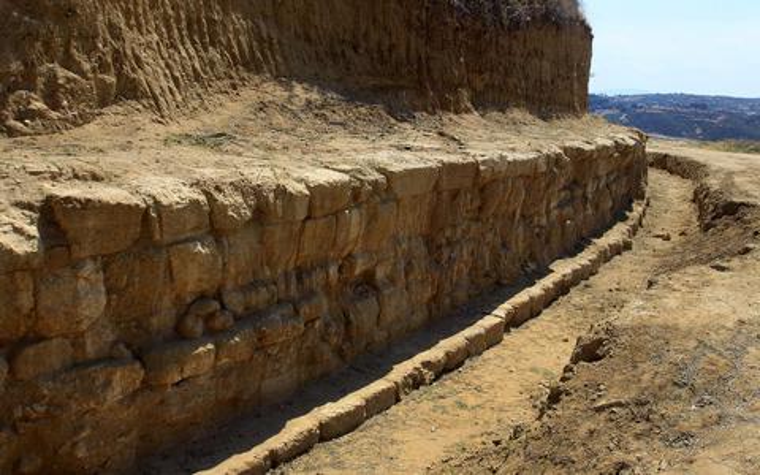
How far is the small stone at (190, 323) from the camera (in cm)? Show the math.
Endpoints: (177, 327), (203, 327)
Actual span ≈ 20.8 cm
Apparent span = 203 − 177 = 26 px
Focal length ≈ 750 px
Depth = focal length × actual span / apparent span = 750 × 20.8 / 26 = 600.0 cm
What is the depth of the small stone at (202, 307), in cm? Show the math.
Endpoints: (188, 313), (218, 300)
Actual span ≈ 26.3 cm
Apparent span = √((218 − 188)² + (313 − 300)²) = 33 px
Depth = focal length × actual span / apparent span = 750 × 26.3 / 33 = 597.7 cm
